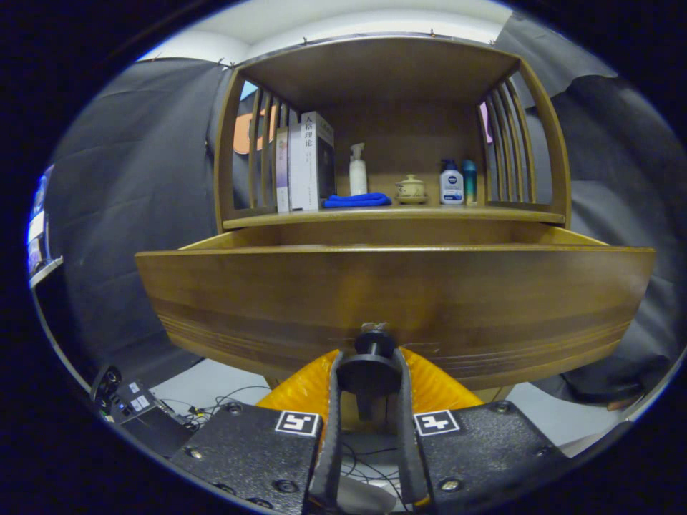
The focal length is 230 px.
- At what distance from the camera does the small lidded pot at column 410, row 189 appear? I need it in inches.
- 20.3 in or so.
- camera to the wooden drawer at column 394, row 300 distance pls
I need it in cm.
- It's 12.9 cm away.
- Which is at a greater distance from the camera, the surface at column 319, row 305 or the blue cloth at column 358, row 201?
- The blue cloth at column 358, row 201 is deeper.
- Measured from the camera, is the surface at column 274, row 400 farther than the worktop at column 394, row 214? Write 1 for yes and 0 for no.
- 0
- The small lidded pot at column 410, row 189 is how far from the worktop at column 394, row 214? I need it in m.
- roughly 0.286 m
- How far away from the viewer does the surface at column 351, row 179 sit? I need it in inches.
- Maybe 22.5 in.
